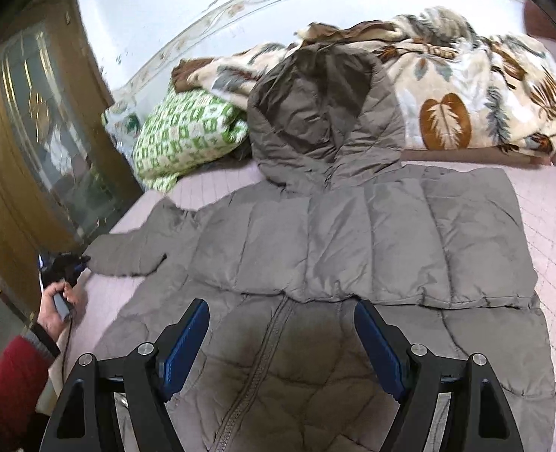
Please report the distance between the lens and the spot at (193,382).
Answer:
16.1 centimeters
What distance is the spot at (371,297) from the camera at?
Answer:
17.5 centimeters
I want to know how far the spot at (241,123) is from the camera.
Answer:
52.2 centimeters
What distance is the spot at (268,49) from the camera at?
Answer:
52.9 centimeters
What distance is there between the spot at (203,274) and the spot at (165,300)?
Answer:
6.5 centimeters
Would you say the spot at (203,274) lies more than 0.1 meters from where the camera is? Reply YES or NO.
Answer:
YES
